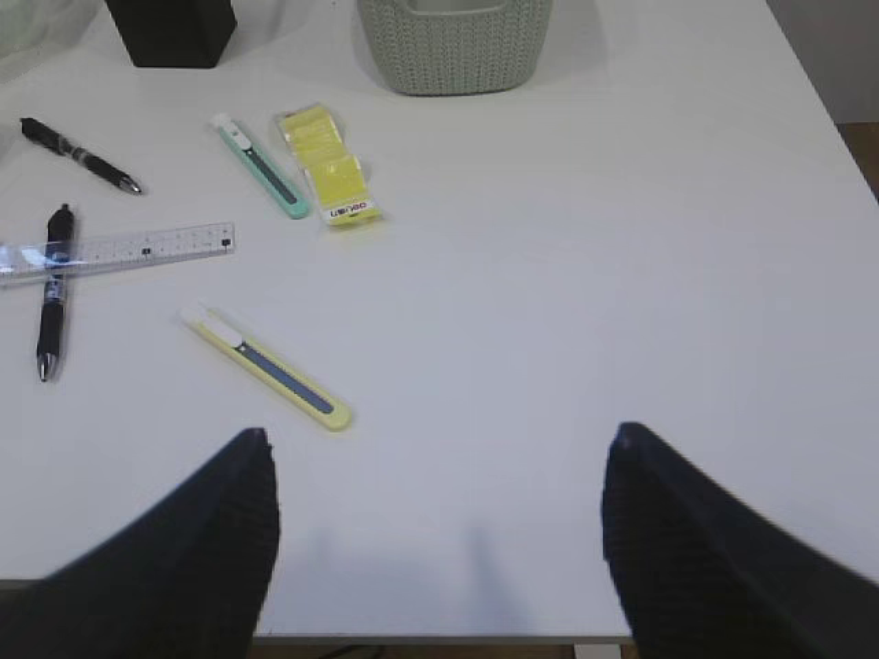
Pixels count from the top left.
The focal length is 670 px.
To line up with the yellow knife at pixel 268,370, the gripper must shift left.
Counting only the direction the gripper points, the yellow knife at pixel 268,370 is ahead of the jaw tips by 23.3 centimeters.
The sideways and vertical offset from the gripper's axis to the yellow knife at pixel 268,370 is 9.0 centimeters to the left and 11.8 centimeters down.
